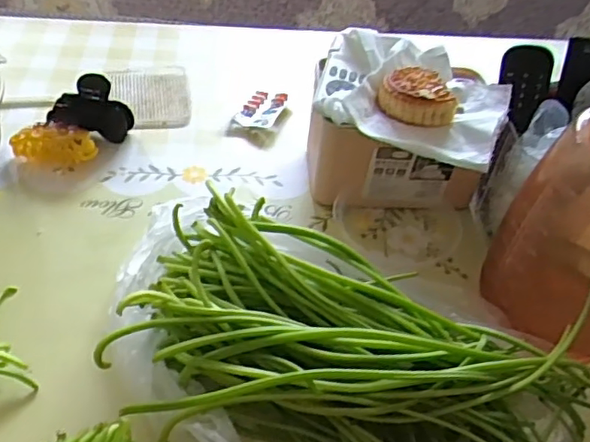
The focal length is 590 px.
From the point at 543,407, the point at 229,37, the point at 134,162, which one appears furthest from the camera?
the point at 229,37

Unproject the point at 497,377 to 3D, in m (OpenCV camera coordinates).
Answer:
(0.126, 0.097, 0.373)

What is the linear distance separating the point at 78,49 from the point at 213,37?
0.19 m

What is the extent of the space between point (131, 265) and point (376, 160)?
0.25m

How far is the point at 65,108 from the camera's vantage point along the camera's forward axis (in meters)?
0.60

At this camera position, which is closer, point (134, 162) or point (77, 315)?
point (77, 315)

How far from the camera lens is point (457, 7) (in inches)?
51.26

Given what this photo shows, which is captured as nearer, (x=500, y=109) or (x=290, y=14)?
(x=500, y=109)

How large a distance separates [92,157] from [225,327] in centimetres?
28.1

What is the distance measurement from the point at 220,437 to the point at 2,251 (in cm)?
28.1

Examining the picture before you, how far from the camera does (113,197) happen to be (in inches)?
22.24

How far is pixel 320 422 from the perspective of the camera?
1.309ft

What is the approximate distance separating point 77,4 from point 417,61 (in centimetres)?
88.6

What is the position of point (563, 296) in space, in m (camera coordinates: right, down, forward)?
(0.201, 0.056, 0.450)

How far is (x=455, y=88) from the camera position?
559mm

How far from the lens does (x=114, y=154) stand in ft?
2.01

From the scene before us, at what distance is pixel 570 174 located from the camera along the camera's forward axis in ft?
1.36

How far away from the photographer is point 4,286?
18.82 inches

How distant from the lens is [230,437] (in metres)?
0.35

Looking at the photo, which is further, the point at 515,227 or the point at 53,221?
the point at 53,221

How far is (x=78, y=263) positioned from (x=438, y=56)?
0.39m

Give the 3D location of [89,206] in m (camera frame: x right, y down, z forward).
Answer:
(-0.193, -0.013, 0.553)

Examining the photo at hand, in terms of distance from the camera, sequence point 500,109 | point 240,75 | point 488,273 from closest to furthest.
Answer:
point 488,273 → point 500,109 → point 240,75
